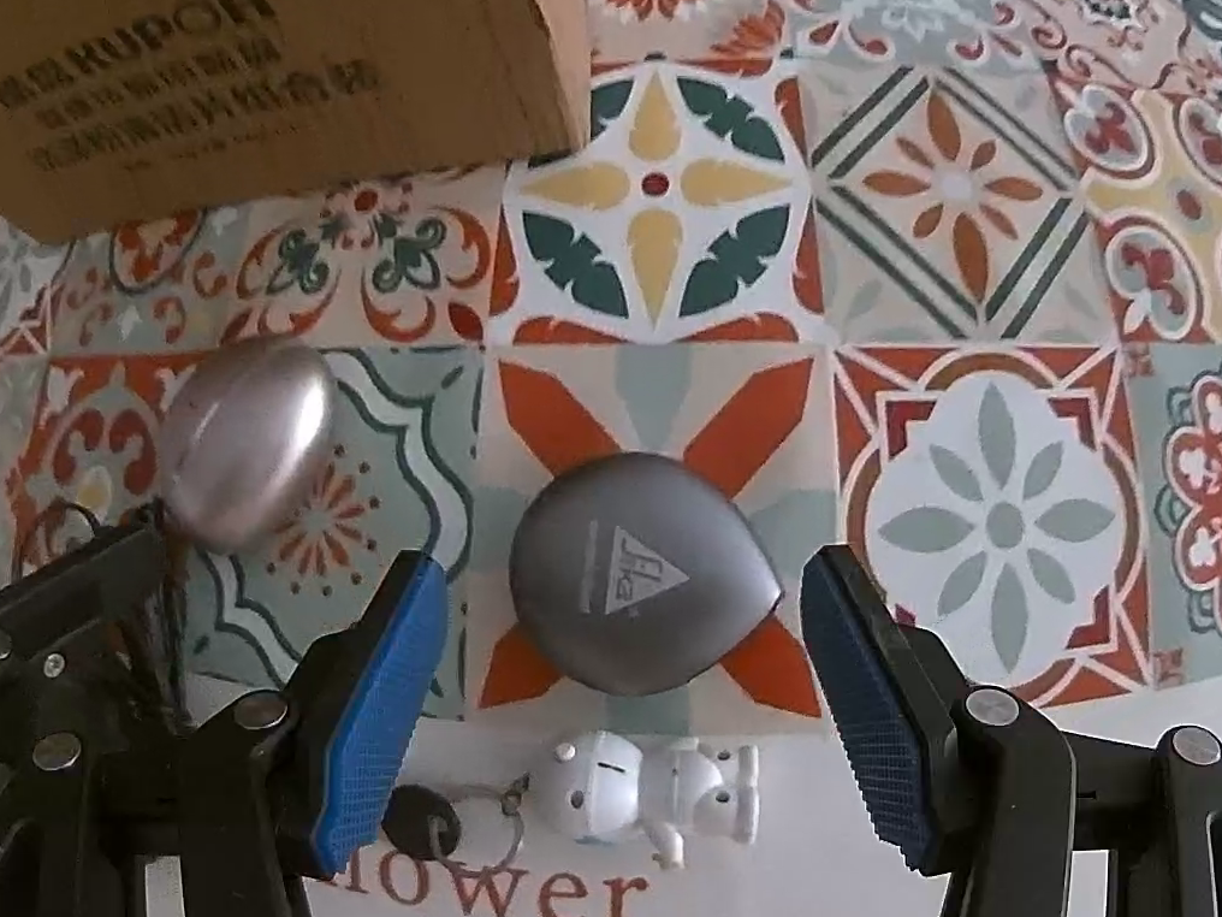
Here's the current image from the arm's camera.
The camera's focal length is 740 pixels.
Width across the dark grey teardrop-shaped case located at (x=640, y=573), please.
around 5 centimetres
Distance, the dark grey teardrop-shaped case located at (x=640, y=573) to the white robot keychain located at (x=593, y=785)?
around 5 centimetres
